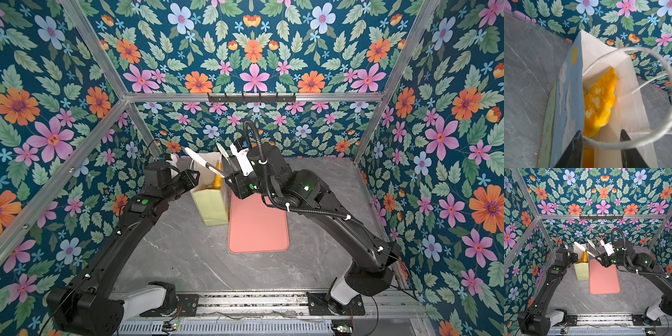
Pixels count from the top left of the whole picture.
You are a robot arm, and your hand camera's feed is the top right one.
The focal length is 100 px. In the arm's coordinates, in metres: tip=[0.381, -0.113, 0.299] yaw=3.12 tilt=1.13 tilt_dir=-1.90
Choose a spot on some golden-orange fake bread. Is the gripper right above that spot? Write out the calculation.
Golden-orange fake bread: at (599, 100)
Going straight down, the gripper lands at: (547, 144)
Error right in the picture ≈ 0.045 m
Error up in the picture ≈ 0.065 m
Picture right, in the arm's axes = (cos(yaw), sin(yaw)) = (cos(3.12), sin(3.12)) = (-1.000, 0.022)
Picture up, in the arm's axes = (-sin(yaw), cos(yaw)) = (-0.022, -1.000)
Move = error right × picture right + error up × picture up = 0.045 × (-1.000, 0.022) + 0.065 × (-0.022, -1.000) = (-0.046, -0.064) m
Goal = tip + move = (0.381, -0.113) + (-0.046, -0.064) = (0.335, -0.177) m
Length of the move = √((-0.046)² + (-0.064)²) = 0.079 m
Lined up (within 0.02 m)? 0.079 ≥ 0.02, so no
